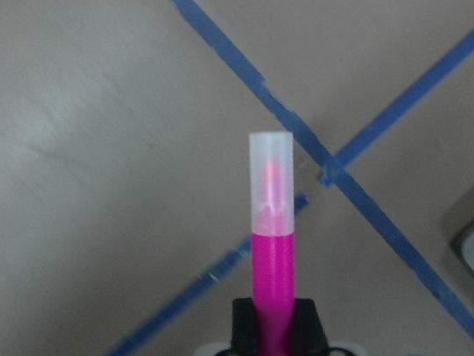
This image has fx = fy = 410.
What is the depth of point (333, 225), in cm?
23.4
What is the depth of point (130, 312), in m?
0.23
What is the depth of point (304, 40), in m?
0.22
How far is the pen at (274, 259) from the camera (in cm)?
14.6
